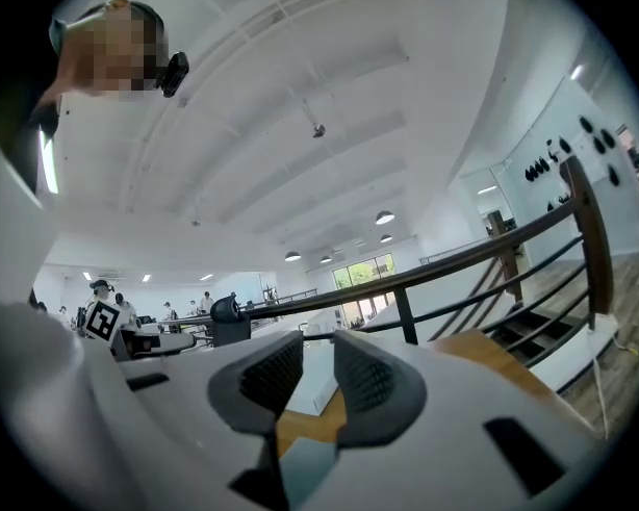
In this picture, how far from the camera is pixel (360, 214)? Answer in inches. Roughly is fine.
About 223 inches.
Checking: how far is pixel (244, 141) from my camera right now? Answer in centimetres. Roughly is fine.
About 216 centimetres.
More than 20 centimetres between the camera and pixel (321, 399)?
Yes.
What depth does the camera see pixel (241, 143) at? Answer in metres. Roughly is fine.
About 2.18 metres.
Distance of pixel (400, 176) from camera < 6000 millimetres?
Yes.
